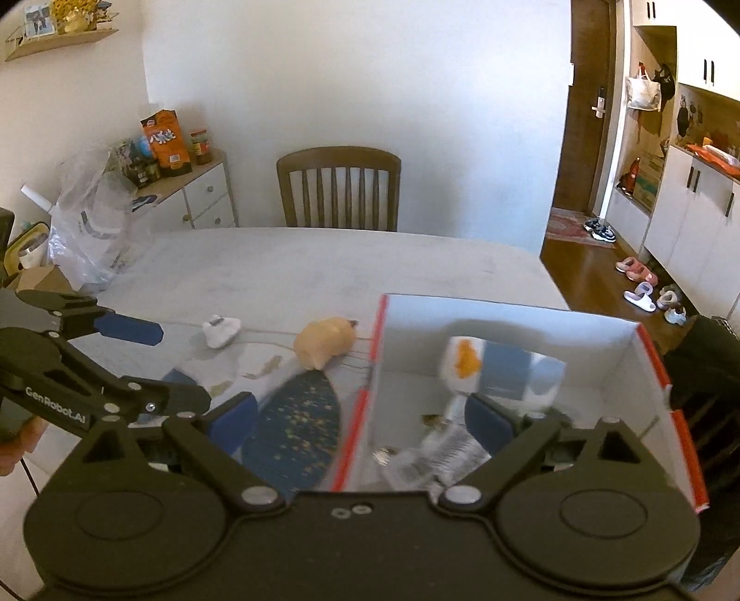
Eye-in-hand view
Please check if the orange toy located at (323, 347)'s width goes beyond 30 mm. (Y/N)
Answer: Y.
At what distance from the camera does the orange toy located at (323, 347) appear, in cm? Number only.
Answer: 36.9
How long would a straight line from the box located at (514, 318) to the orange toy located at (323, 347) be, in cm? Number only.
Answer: 19.9
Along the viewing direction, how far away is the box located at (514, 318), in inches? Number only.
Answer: 12.1
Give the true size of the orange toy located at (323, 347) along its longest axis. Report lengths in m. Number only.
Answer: 0.079
